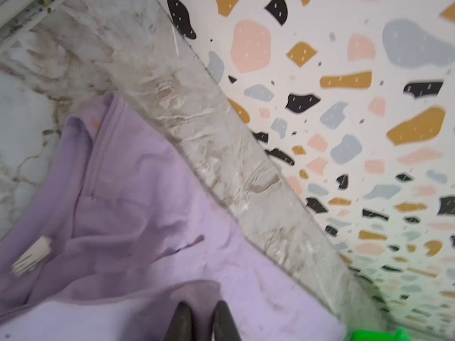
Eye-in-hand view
Operator: If the two vertical halves of the frame changed places, would the part of the cloth located at (147, 241) be found to the right of the centre line?
1: yes
2: no
Robot: 1
Operator: Suppose you stand behind the camera facing the same way. Which shoulder, left or right, is the white label located at (39, 250) closer to?
1: right
2: left
Robot: 2
